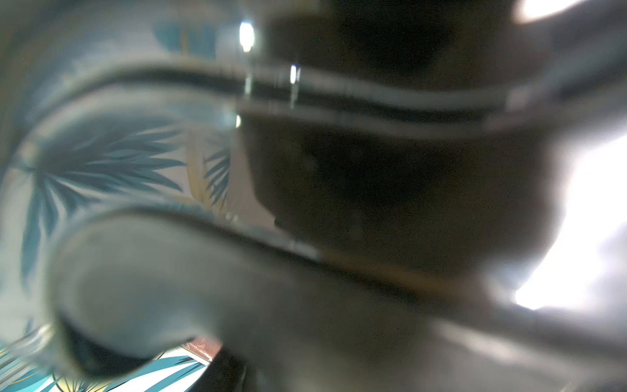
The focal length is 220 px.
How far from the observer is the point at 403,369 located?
63 mm

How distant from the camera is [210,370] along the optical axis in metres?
0.06

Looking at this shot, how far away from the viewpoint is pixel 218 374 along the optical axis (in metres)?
0.06

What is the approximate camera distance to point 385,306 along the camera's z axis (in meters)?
0.07

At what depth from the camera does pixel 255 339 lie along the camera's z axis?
71 millimetres

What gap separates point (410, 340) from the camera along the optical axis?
0.218 feet
